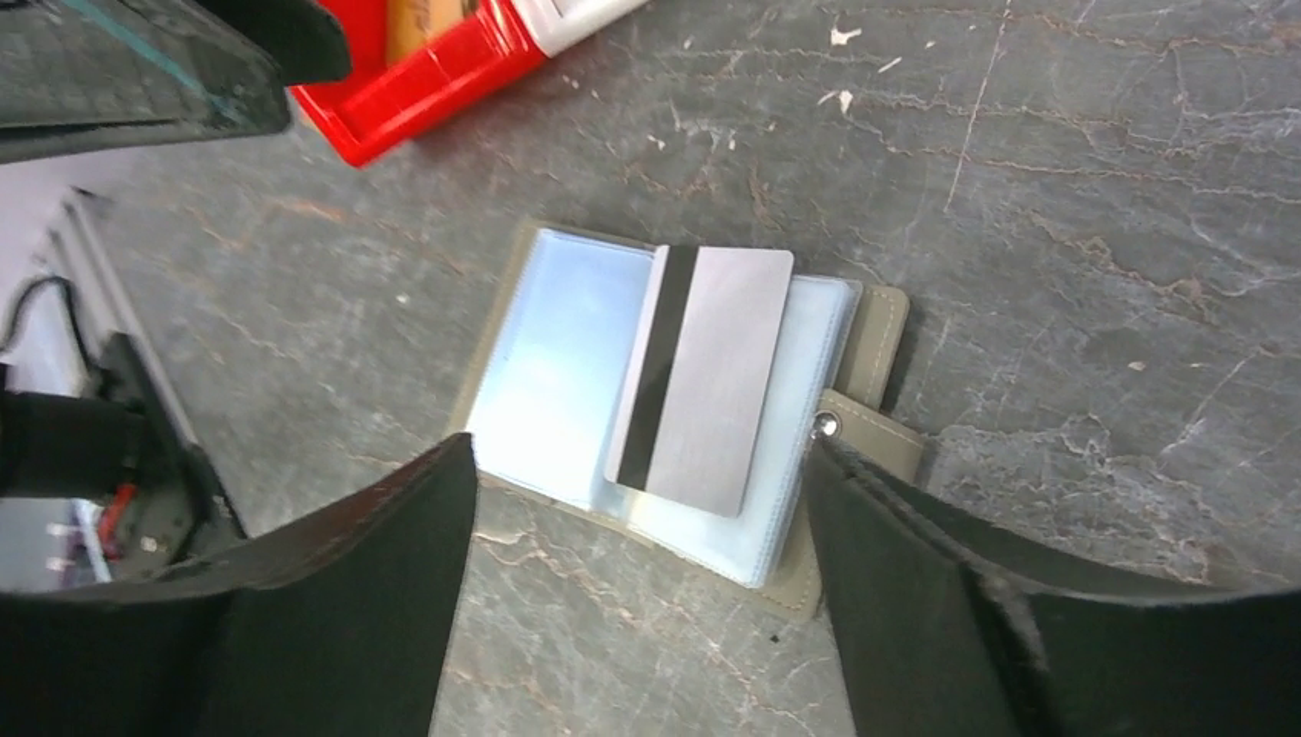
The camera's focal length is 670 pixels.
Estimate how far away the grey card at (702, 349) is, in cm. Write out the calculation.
Physical size ≈ 8.4 cm
Edges: (670, 499), (724, 250)
Size in pixels = √((724 − 670)² + (499 − 250)²) = 255 px
Distance = focal length × physical size / size in pixels = 670 × 8.4 / 255 = 22.1 cm
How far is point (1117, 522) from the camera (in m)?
0.17
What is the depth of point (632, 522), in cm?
22.6
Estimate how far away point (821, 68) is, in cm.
23.3
